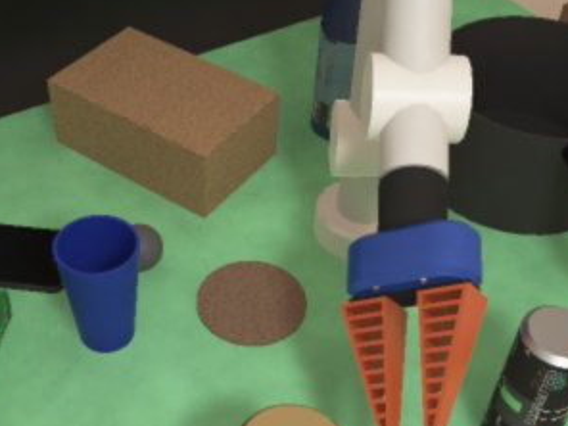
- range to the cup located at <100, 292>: 25.9 inches.
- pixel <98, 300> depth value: 26.1 inches.
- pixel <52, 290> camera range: 29.8 inches.
